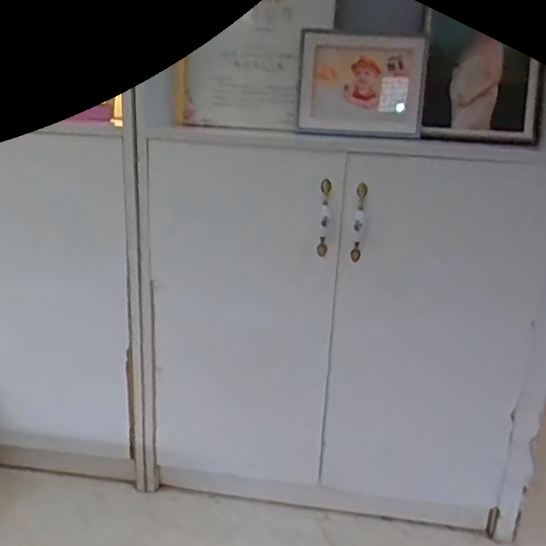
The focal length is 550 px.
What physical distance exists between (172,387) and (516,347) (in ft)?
2.223

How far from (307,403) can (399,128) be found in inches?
22.54

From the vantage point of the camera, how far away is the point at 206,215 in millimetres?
1054

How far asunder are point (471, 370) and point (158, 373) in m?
0.636

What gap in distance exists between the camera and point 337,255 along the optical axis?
1.009m

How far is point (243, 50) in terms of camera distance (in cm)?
119.0

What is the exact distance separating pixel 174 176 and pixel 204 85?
0.824 feet

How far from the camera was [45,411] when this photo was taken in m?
1.236

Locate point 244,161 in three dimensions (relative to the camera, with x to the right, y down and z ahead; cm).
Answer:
(-5.1, -20.1, 100.2)

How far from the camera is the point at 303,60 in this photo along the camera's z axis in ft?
3.478

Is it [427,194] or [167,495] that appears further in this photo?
[167,495]

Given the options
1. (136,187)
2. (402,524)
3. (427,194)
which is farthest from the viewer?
(402,524)

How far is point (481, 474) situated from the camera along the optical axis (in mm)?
1163

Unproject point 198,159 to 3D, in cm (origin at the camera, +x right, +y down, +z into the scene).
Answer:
(-13.7, -20.8, 101.8)

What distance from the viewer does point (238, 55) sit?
1.188 meters

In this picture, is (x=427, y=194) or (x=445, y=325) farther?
(x=445, y=325)

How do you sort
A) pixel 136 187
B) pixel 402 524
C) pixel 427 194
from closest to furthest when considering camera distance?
pixel 427 194 < pixel 136 187 < pixel 402 524

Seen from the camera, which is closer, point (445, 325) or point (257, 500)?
point (445, 325)

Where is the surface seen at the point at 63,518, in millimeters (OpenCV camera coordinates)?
(-440, 517, 1163)

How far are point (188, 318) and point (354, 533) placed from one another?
0.570 m

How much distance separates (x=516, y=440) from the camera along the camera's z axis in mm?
1088

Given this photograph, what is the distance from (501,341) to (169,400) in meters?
0.671

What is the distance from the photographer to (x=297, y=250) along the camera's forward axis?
1.032m
